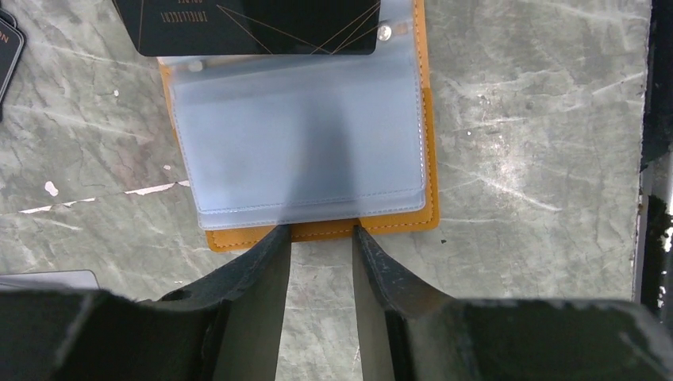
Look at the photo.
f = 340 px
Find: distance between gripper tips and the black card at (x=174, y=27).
9.4 centimetres
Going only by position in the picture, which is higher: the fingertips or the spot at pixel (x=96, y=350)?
the fingertips
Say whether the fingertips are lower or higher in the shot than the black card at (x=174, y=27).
lower
